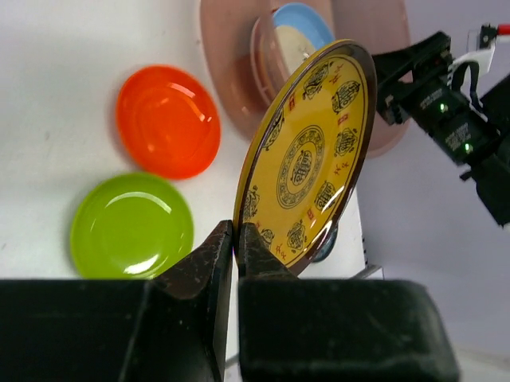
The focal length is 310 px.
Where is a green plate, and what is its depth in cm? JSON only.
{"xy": [131, 230], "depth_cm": 37.9}
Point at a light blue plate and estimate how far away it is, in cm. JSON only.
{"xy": [300, 16], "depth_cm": 53.7}
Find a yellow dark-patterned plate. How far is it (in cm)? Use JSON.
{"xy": [304, 162], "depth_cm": 19.9}
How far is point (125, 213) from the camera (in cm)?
37.5
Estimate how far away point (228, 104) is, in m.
0.491
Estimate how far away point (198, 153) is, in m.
0.443
